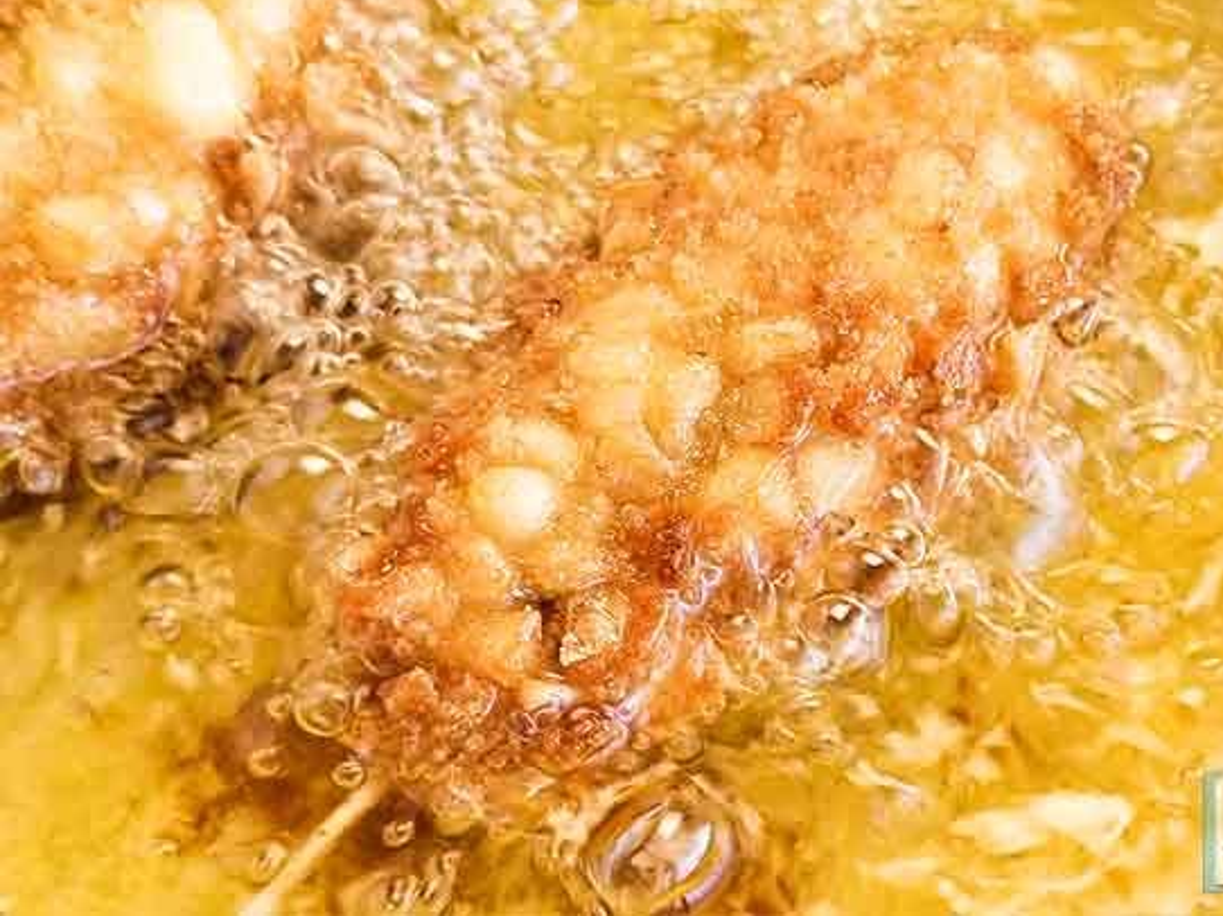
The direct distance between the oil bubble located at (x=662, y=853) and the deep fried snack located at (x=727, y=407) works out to 2.1in.
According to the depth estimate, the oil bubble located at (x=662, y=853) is 14.3in from the camera.
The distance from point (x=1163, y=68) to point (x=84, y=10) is 6.0in.
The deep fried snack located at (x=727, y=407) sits 14.6in from the camera.
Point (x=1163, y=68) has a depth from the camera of 17.3in.
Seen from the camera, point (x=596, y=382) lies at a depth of 14.7in.
